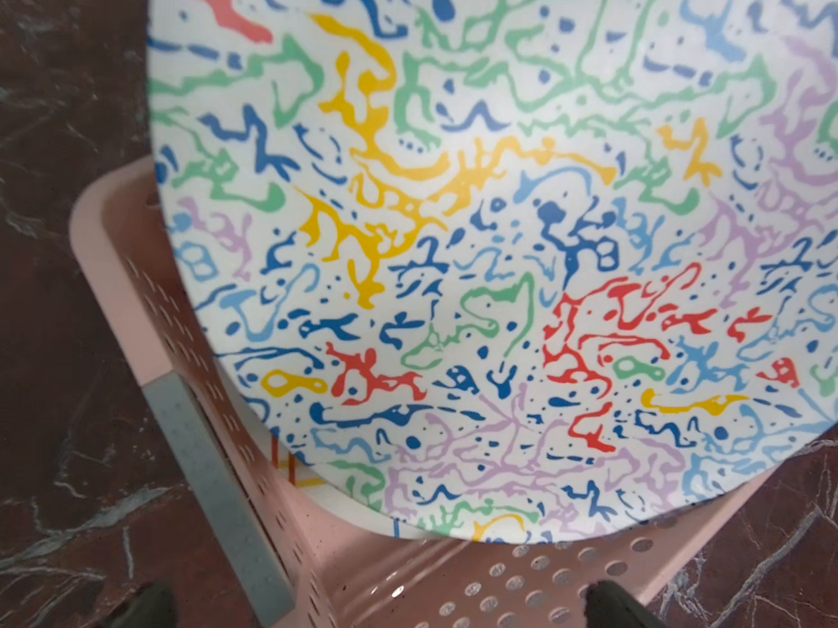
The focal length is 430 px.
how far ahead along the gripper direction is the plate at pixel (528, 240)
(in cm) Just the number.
7.2

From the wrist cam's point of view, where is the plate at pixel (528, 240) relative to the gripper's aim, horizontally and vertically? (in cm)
4.7 right / 5.8 up

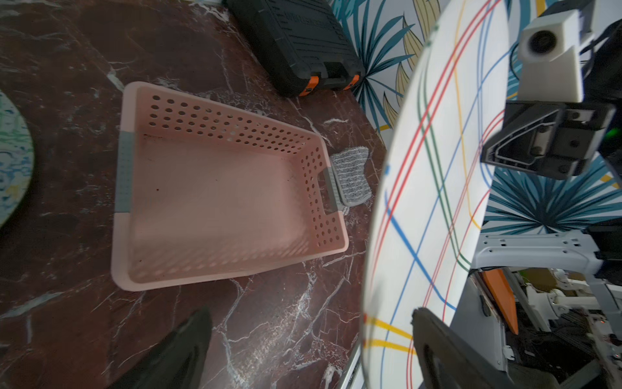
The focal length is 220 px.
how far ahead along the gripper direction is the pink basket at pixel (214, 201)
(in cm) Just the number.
22.8

